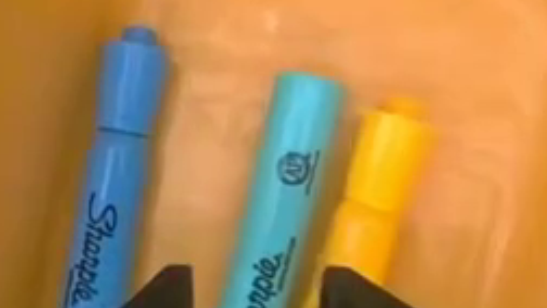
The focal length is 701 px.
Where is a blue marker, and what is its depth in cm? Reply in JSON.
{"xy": [109, 193], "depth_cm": 18.0}
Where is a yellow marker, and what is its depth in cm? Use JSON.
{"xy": [366, 227], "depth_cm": 16.6}
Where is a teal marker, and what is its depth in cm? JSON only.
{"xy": [266, 248], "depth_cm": 16.7}
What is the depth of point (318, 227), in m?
0.18
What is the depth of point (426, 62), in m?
0.17
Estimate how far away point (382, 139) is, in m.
0.17
